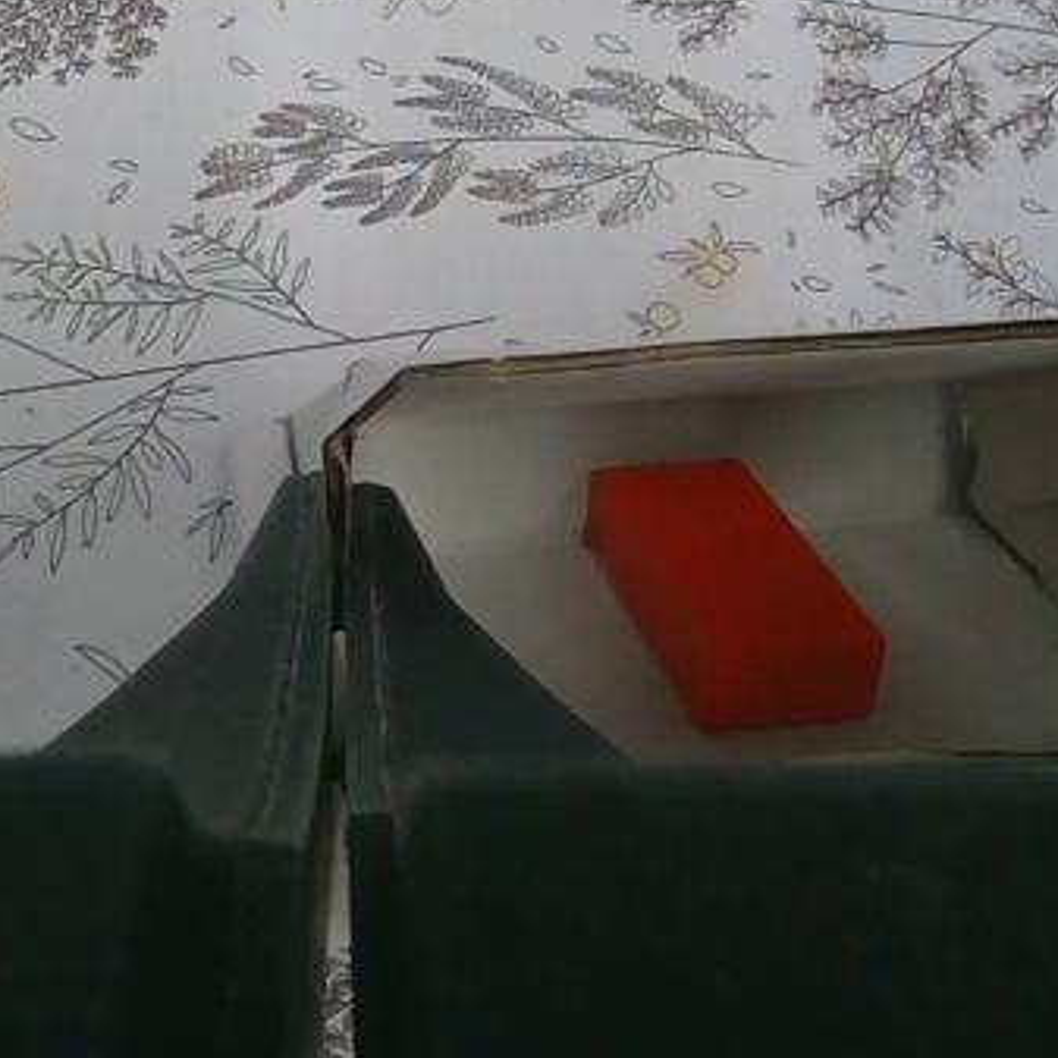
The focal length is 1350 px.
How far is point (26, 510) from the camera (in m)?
0.216
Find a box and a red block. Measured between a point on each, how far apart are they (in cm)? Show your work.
Box: pixel (996, 466), depth ≈ 21.6 cm
Red block: pixel (758, 629), depth ≈ 18.1 cm
Difference in the image plane ≈ 5.2 cm
Depth difference = 21.6 - 18.1 = 3.5 cm
Total distance = √(difference in the image plane² + depth difference²) = √(5.2² + 3.5²) = 6.3 cm
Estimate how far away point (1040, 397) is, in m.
0.205
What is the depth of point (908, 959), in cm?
3.1
